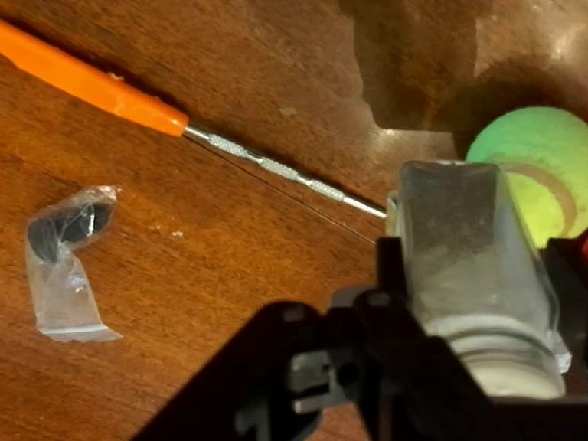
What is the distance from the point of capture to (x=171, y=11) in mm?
253

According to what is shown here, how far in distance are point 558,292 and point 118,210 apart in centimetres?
24.2

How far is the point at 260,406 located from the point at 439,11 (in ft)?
0.648

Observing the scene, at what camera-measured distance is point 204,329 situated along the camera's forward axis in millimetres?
365

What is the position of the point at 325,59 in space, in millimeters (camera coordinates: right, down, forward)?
(14, -74, 256)

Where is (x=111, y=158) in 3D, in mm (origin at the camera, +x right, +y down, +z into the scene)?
(-92, -32, 301)

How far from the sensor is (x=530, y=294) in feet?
0.467

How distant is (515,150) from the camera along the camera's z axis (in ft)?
0.719

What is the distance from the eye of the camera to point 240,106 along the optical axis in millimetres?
275

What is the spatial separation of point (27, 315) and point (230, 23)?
0.234 m

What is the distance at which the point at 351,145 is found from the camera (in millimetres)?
279

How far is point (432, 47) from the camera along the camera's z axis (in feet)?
0.807

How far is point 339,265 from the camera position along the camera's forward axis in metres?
0.323

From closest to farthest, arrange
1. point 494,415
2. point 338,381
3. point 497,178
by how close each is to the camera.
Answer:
1. point 494,415
2. point 338,381
3. point 497,178

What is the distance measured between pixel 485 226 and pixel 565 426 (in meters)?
0.086

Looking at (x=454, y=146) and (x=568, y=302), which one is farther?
(x=454, y=146)

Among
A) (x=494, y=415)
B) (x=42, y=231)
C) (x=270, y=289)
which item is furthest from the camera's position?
(x=270, y=289)

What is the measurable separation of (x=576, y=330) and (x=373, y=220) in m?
0.174

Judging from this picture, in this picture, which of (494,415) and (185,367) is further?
(185,367)

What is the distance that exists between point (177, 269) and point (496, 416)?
277mm

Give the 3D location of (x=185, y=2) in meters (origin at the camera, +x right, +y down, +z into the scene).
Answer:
(-0.046, -0.094, 0.250)

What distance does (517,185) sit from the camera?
0.218 metres
